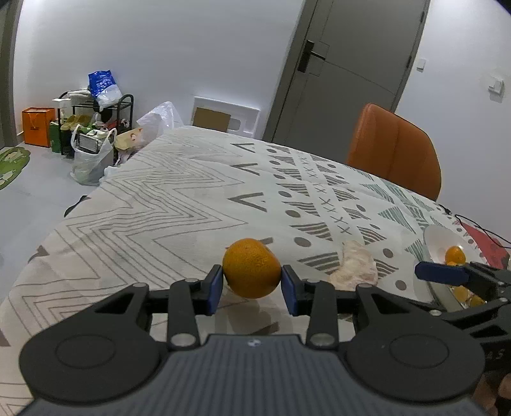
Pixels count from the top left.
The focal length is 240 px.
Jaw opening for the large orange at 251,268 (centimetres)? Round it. 3
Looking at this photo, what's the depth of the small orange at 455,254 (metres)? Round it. 0.26
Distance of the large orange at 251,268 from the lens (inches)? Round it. 5
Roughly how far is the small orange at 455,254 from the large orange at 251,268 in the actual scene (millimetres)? 326
